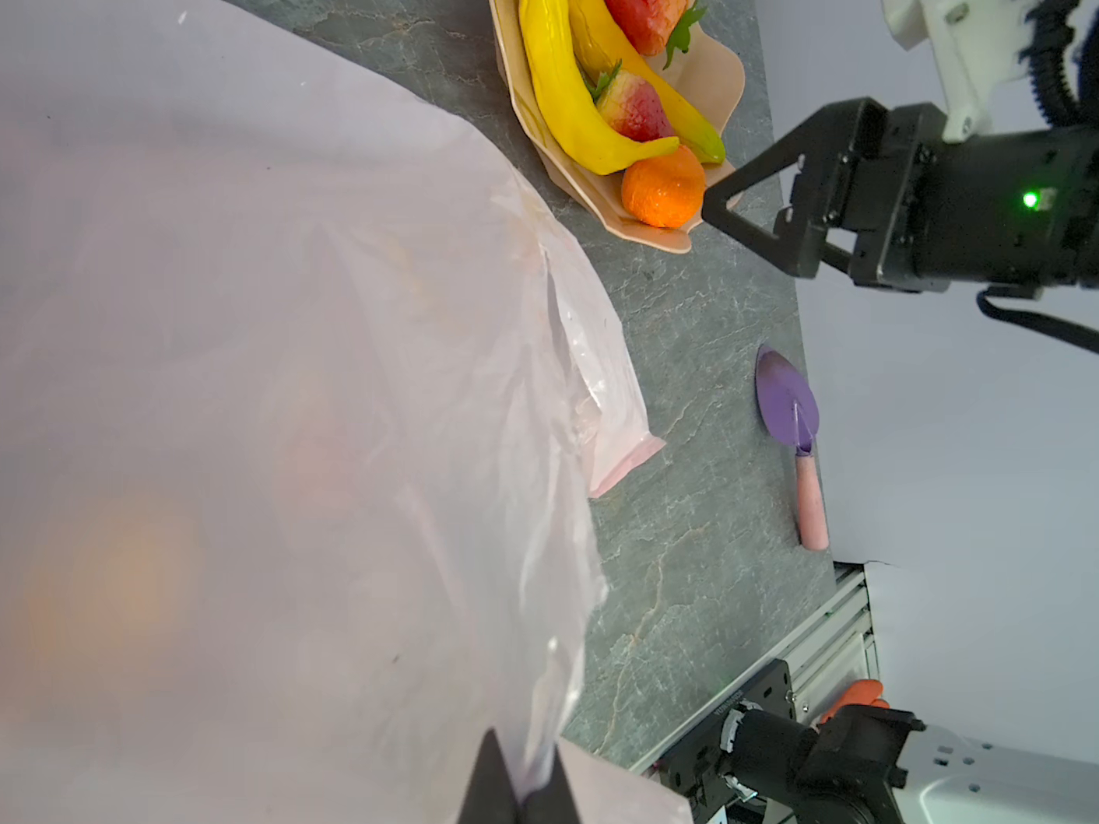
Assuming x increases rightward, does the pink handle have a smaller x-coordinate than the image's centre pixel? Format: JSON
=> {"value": "no"}
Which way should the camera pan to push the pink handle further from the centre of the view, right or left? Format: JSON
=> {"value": "left"}
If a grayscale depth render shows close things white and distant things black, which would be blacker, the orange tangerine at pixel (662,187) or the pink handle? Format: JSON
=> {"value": "the pink handle"}
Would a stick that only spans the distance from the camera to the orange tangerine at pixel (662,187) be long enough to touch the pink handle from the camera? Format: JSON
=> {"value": "no"}
